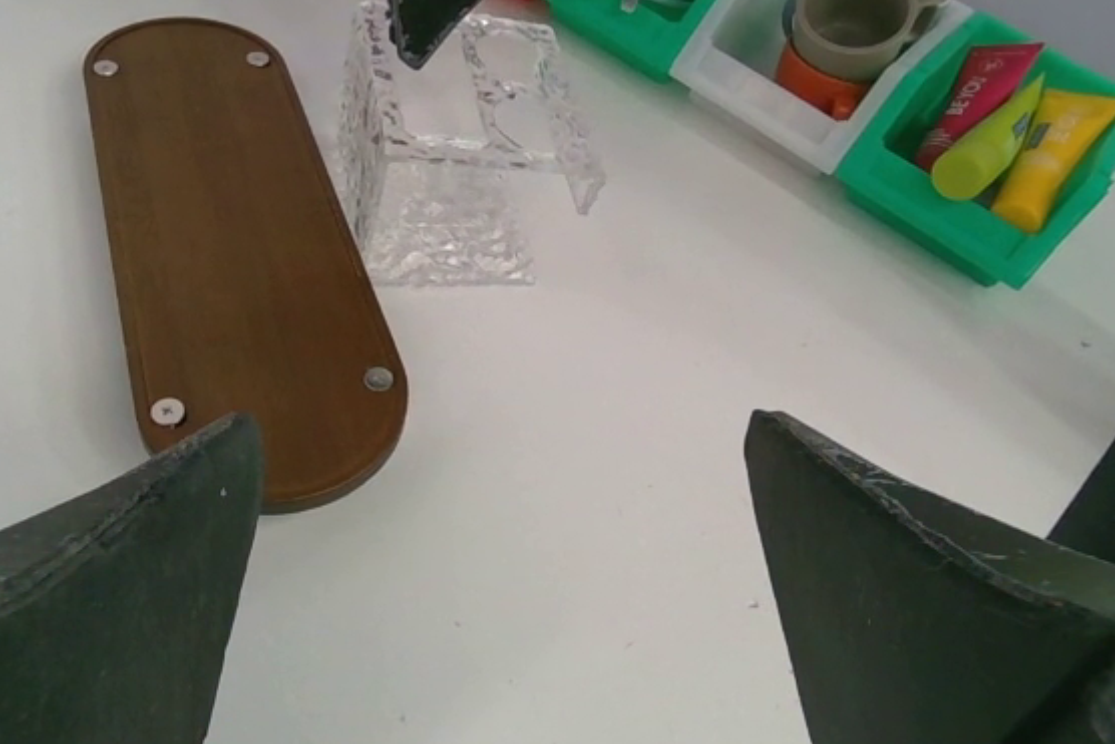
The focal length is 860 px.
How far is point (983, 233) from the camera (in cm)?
47.8
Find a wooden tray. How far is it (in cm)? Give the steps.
Location: (257, 335)
Edge pixels: (117, 282), (353, 245)
Apparent size = √((353 − 117)² + (282 − 245)²) = 239 px
Physical size ≈ 9.8 cm
Distance from the camera = focal length × physical size / apparent size = 860 × 9.8 / 239 = 35.3 cm
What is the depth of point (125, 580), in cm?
9.6
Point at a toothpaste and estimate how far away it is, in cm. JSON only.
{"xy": [995, 65], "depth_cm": 55.3}
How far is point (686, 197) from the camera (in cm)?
50.5
